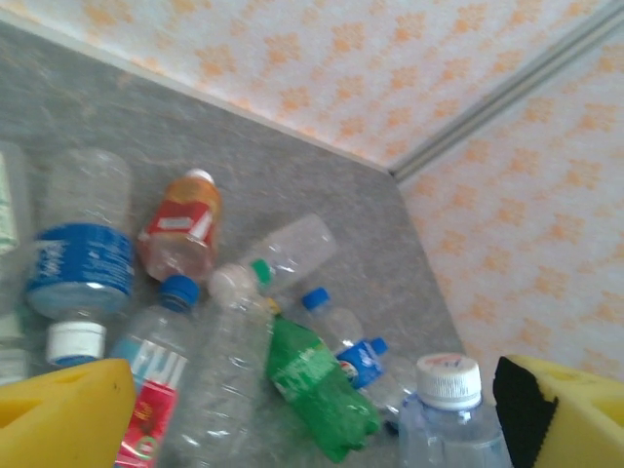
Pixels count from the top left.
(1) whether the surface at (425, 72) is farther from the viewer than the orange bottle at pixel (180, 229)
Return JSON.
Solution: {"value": true}
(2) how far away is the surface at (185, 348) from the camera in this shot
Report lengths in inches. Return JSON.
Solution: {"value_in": 11.0}
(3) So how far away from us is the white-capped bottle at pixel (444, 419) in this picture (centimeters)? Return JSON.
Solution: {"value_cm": 19.1}
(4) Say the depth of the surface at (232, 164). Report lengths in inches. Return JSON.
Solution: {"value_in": 19.4}
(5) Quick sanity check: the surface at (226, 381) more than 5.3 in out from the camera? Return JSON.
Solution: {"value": true}
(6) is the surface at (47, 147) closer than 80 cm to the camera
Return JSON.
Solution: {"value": true}
